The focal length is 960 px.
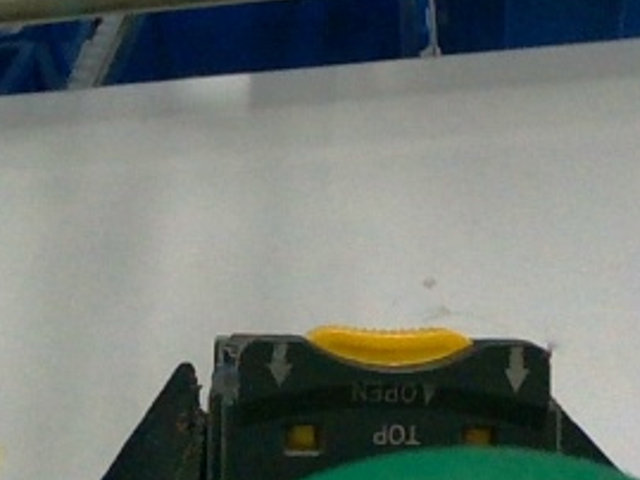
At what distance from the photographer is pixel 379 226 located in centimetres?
49.4

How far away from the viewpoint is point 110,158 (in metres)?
0.55

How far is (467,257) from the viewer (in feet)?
1.56

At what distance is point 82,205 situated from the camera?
53.1cm

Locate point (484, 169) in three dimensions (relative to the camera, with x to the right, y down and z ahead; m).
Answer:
(0.086, -0.038, 0.511)

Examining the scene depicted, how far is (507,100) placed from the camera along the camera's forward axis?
54.5cm

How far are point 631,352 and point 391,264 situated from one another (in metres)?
0.12

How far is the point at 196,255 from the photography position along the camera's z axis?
49.6 cm

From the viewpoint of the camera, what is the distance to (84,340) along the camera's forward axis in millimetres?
468

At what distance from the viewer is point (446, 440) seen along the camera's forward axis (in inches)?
3.16

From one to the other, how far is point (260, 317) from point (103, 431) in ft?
0.30

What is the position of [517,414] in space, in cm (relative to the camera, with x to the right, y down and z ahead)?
(1.6, 1.5, 8.2)

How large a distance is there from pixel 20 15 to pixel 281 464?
1.603ft

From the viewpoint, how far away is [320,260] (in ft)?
1.59

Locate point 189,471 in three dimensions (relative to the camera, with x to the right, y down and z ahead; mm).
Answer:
(-10, 18, 77)
